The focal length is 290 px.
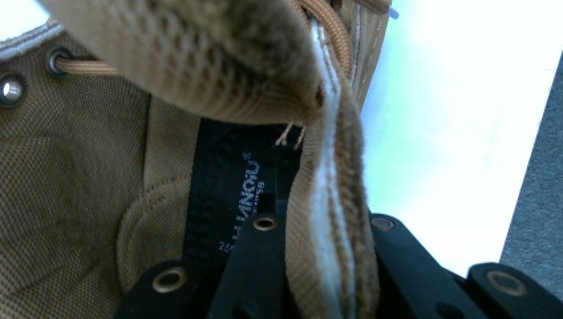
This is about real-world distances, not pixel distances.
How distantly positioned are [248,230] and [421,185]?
0.152m

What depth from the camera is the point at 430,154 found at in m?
0.185

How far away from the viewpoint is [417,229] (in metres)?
0.192

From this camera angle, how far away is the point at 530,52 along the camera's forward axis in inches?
6.62

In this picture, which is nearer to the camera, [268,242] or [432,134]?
[268,242]

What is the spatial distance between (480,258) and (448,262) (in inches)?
0.79

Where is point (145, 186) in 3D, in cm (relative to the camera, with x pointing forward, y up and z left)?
(17.2, -1.6, 8.1)

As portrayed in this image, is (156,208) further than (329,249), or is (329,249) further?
(156,208)

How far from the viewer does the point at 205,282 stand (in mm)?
61

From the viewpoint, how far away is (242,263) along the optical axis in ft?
0.205

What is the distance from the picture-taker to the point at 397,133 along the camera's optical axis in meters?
0.187

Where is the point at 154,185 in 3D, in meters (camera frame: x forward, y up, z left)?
(0.172, -0.016, 0.075)

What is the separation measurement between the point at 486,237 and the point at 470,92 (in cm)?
9.4

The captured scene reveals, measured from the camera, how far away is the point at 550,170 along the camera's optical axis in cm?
76.8

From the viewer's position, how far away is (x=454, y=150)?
183 mm

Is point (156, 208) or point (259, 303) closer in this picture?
point (259, 303)

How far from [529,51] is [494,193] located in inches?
3.42
